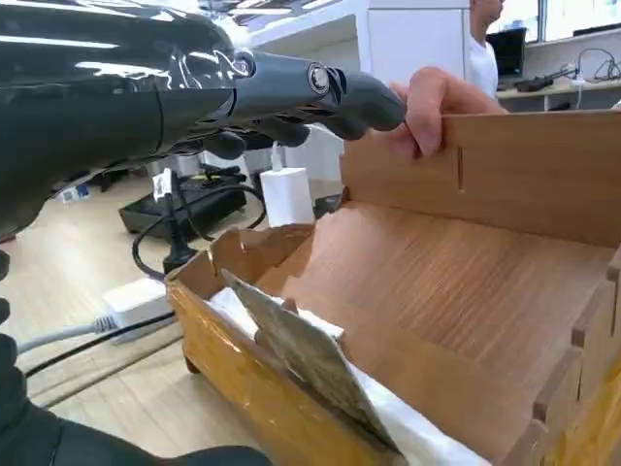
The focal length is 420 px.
> Is the surface at (452, 256) less than 42 cm away from where the picture was taken?
Yes.
> I'd like the distance from the camera to the box at (498, 292). I need it in cm. Don't guess: give "null" if it isn't shown.
19.9 cm.
